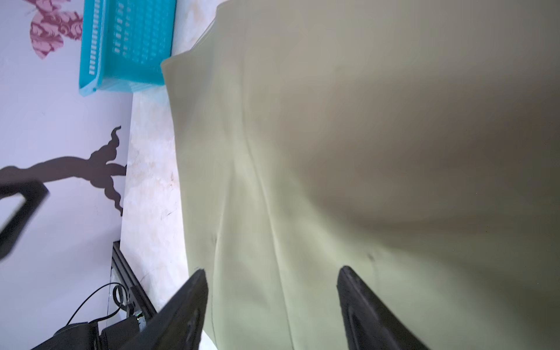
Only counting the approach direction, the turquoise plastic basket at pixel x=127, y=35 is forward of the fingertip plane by 30.1 cm.
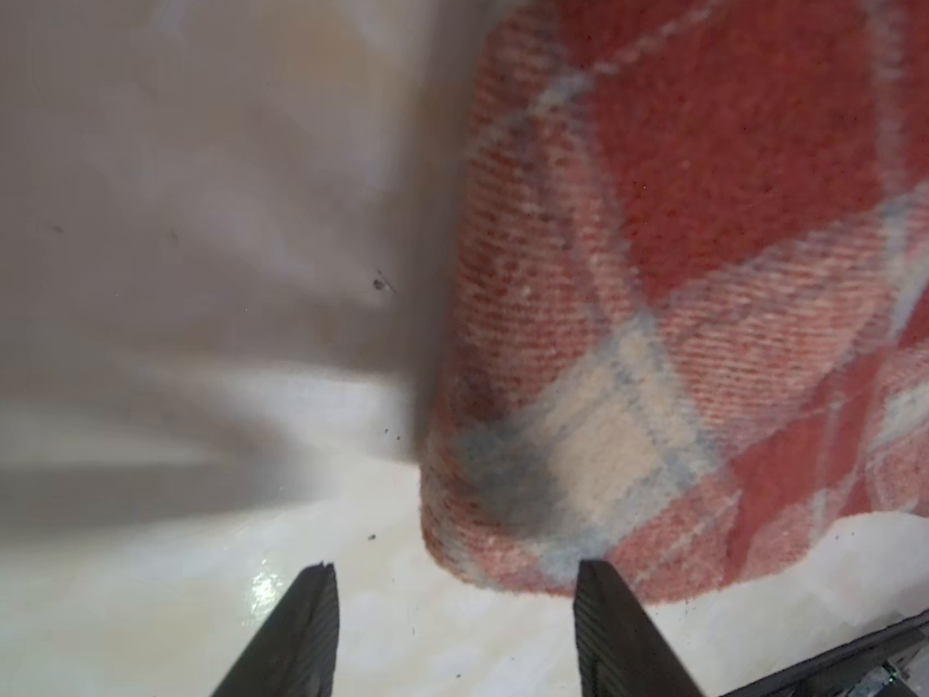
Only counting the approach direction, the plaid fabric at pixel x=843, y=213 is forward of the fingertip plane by 1.7 cm.
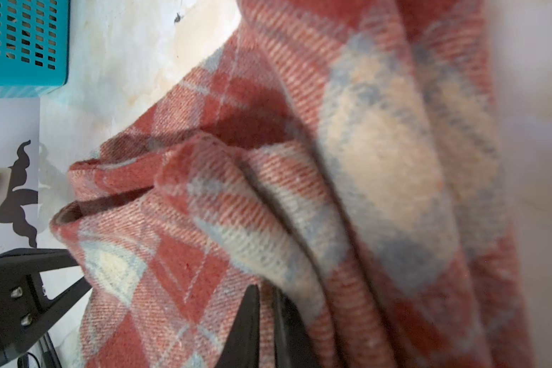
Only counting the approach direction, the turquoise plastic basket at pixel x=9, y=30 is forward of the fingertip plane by 27.3 cm.
